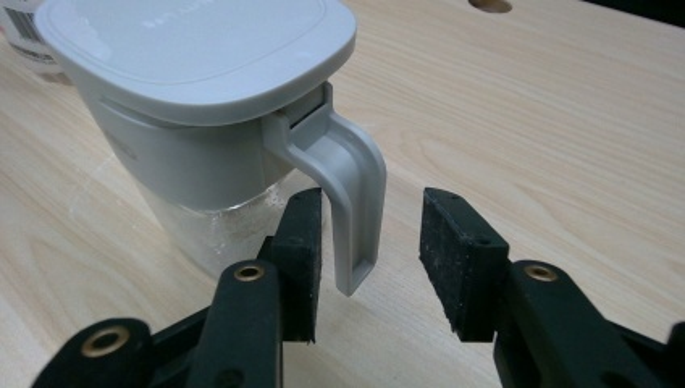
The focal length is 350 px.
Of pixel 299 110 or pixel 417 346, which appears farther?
pixel 417 346

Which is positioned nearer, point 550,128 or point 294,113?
point 294,113

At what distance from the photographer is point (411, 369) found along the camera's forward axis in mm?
152

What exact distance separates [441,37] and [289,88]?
11.81 inches

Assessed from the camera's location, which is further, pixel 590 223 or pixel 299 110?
pixel 590 223

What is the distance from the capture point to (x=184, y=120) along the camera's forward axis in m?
0.08

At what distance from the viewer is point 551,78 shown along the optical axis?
0.30 m

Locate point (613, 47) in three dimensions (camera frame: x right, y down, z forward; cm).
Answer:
(26.8, -14.4, 34.5)

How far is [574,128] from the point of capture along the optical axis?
0.861 feet

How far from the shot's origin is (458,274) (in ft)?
0.26

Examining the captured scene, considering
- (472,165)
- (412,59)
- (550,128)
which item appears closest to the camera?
(472,165)

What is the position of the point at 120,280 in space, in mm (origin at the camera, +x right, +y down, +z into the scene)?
(-108, 42, 170)

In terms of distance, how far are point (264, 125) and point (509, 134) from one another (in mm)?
211

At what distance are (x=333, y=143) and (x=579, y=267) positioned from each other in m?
0.16

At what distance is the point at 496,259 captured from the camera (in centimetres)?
7.3

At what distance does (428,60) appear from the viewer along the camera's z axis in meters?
0.31

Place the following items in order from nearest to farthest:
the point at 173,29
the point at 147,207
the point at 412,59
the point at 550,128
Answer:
the point at 173,29 < the point at 147,207 < the point at 550,128 < the point at 412,59

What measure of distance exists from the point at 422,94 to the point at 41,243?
0.858ft

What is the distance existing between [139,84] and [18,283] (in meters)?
0.15

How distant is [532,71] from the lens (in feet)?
1.01

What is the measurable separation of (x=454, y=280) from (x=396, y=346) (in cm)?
9.2

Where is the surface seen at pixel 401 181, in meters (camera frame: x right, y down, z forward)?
(0.037, -0.007, 0.219)

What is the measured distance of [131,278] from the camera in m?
0.17
